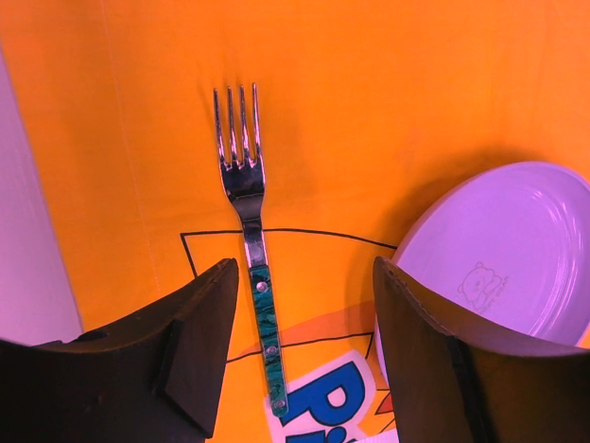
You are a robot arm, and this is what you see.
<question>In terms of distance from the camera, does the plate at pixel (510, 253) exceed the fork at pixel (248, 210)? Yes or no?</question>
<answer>Yes</answer>
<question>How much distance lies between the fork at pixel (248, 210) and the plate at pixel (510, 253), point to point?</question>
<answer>Roughly 19.9 centimeters</answer>
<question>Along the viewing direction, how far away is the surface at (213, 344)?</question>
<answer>Roughly 11.1 centimeters</answer>
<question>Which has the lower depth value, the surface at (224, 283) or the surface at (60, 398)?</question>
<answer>The surface at (60, 398)</answer>
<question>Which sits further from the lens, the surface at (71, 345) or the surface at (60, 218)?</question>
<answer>The surface at (60, 218)</answer>
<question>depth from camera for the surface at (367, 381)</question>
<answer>Roughly 27.4 centimeters</answer>
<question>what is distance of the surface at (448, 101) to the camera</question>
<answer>Roughly 22.8 centimeters</answer>
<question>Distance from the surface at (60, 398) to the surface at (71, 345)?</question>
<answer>Roughly 2.1 centimeters</answer>
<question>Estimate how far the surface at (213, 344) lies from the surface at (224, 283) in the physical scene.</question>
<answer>Roughly 2.2 centimeters</answer>
